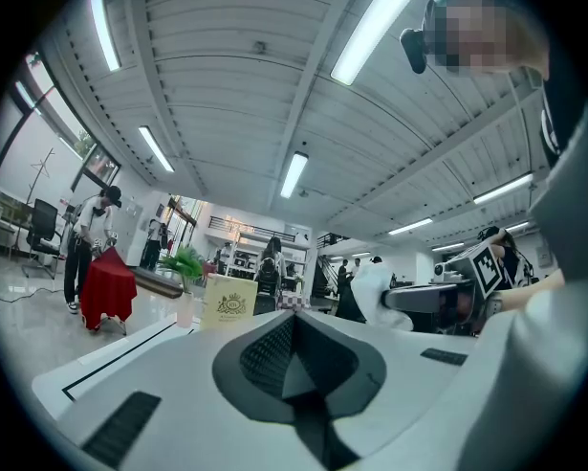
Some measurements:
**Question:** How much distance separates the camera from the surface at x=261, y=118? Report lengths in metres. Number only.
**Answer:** 1.64

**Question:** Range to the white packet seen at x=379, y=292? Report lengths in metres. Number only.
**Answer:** 0.17

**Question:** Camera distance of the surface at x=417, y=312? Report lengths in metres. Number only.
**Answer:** 0.14

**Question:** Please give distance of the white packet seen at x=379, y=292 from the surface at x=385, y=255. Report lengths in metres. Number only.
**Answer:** 5.99

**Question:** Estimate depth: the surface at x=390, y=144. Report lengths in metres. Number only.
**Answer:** 1.63

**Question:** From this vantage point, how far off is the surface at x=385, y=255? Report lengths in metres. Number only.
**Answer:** 5.02

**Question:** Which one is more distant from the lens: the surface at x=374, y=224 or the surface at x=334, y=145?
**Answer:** surface at x=374, y=224

